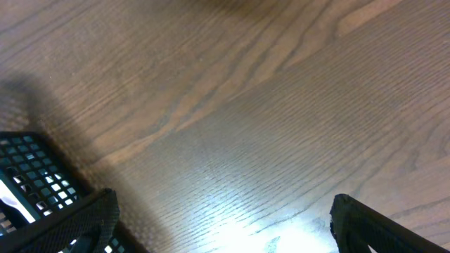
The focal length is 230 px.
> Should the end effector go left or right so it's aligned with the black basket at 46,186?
The answer is left.
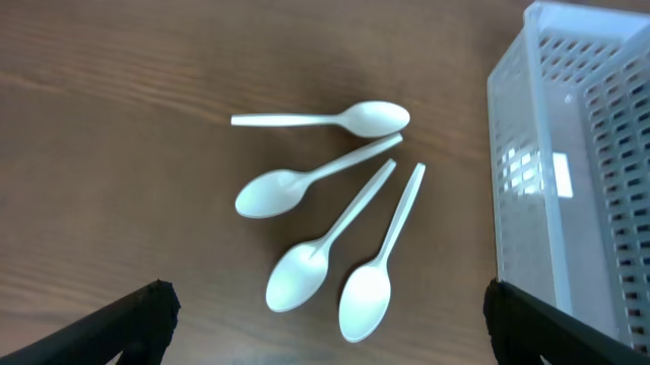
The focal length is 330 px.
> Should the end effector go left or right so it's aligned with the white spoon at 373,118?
The answer is right.
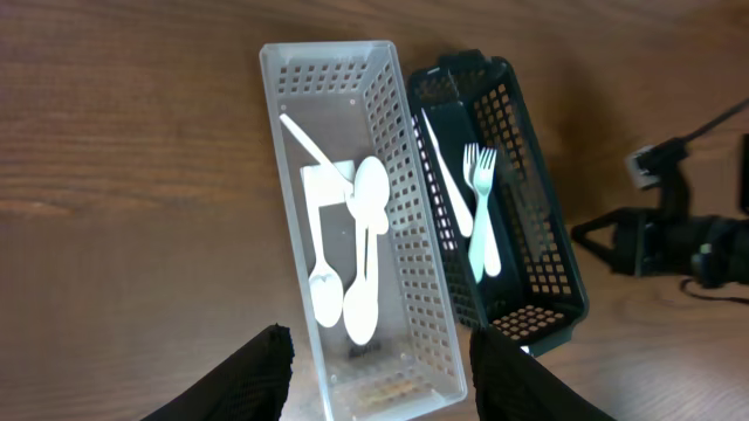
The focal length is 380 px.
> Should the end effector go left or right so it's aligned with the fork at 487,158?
The answer is right.
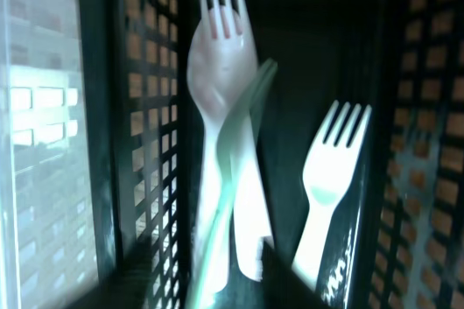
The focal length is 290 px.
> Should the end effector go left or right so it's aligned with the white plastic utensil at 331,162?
The answer is right.
